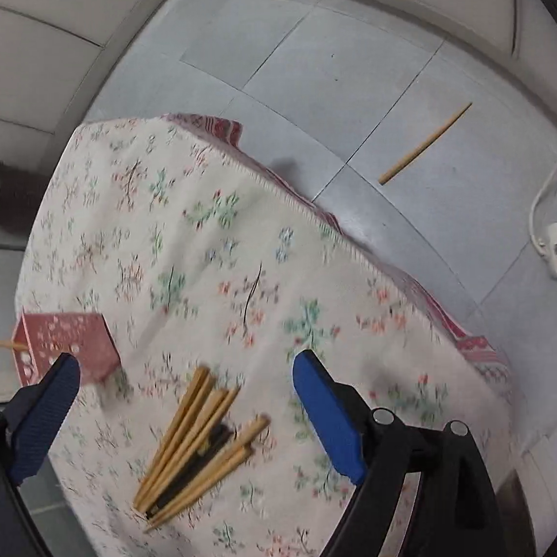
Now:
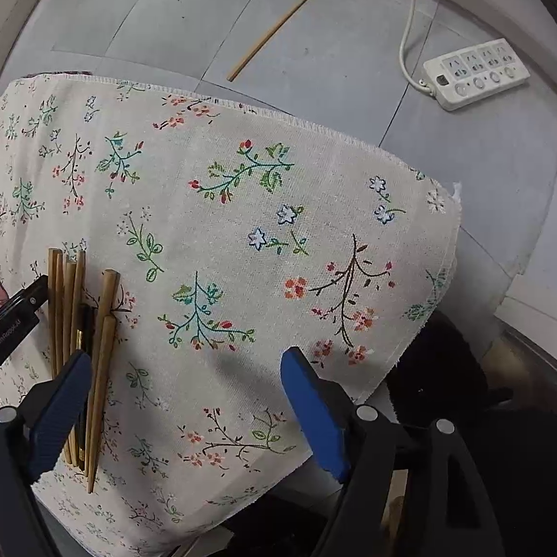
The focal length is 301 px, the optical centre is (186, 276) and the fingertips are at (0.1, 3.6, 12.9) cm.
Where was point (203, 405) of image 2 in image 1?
[298, 526]
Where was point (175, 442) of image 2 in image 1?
[259, 537]
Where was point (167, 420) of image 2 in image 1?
[261, 524]
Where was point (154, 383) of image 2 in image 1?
[265, 501]
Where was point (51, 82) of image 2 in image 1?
[232, 172]
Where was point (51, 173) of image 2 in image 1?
[217, 285]
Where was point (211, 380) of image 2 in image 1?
[314, 517]
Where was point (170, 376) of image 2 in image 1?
[282, 502]
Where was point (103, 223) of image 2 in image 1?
[272, 377]
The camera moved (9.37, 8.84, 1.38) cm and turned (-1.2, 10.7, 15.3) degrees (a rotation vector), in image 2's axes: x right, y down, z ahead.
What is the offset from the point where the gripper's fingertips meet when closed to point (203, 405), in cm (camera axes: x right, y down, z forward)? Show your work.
Match in image 1: (298, 526)
Lens distortion: too large to triangulate
Estimated depth ≈ 17.0 cm
Right of the camera ≈ 1.0 cm
Down from the camera ≈ 7.8 cm
Offset = (right, down, depth) − fingertips = (1.0, 7.8, 17.0) − (0.1, 3.6, 12.9) = (0.9, 4.2, 4.1) cm
Between the fingers? no
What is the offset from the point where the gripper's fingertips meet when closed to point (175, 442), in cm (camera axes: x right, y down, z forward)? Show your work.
Match in image 1: (259, 537)
Lens distortion: too large to triangulate
Estimated depth ≈ 18.5 cm
Right of the camera ≈ -0.8 cm
Down from the camera ≈ 11.5 cm
Offset = (right, down, depth) − fingertips = (-0.8, 11.5, 18.5) − (0.1, 3.6, 12.9) = (-0.9, 7.9, 5.6) cm
Between the fingers? no
